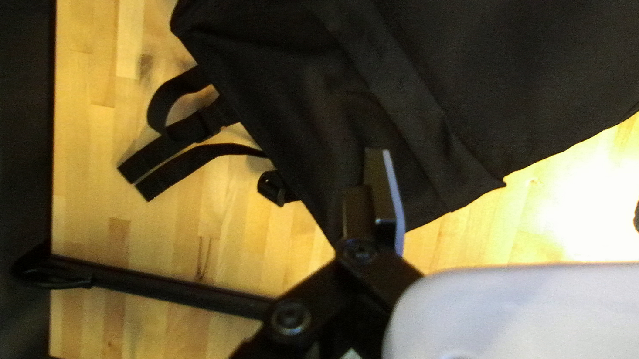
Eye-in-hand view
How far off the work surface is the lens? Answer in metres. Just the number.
0.497
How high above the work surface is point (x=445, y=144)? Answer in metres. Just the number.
0.105
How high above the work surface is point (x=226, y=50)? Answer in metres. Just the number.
0.093
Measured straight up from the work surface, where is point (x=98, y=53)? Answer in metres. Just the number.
0.000
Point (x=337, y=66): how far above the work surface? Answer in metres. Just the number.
0.100
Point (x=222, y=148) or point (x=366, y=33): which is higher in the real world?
point (x=366, y=33)
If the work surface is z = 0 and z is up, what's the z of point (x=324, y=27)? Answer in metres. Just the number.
0.099
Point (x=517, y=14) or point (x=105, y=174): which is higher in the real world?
point (x=517, y=14)
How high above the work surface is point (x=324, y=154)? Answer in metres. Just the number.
0.095
